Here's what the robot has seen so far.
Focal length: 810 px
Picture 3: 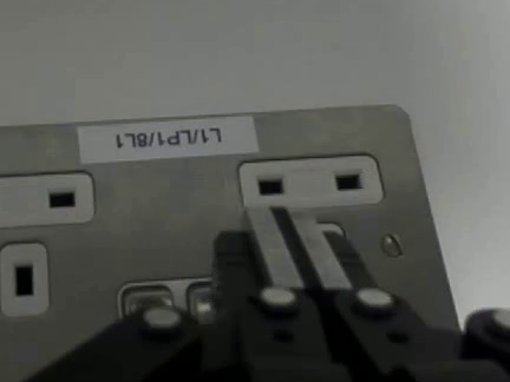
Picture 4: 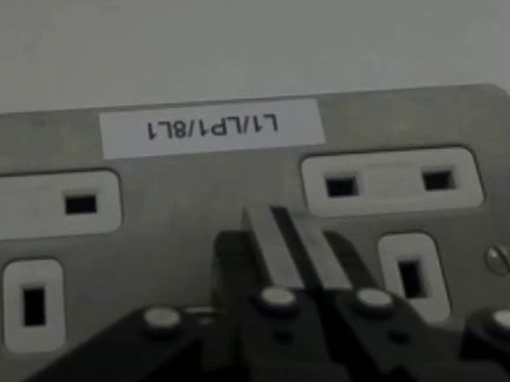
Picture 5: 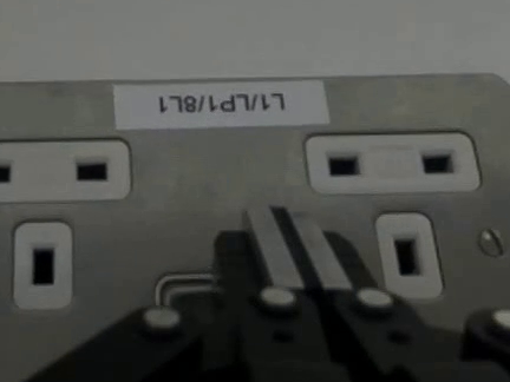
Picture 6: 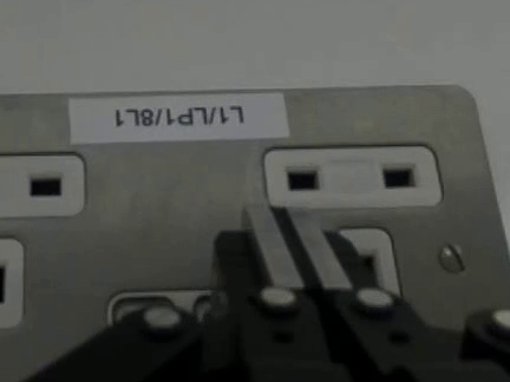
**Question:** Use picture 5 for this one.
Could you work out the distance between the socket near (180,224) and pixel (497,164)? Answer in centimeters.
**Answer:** 7.7 cm

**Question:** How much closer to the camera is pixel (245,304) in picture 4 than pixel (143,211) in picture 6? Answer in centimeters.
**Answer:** 5.4 cm

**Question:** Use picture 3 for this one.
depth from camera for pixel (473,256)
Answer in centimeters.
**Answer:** 23.5 cm

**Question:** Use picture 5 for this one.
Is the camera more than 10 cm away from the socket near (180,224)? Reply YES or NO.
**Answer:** YES

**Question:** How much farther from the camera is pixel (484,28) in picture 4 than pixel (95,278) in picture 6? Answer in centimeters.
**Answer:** 3.6 cm

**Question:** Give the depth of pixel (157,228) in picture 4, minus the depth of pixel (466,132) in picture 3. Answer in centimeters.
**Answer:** -7.2 cm

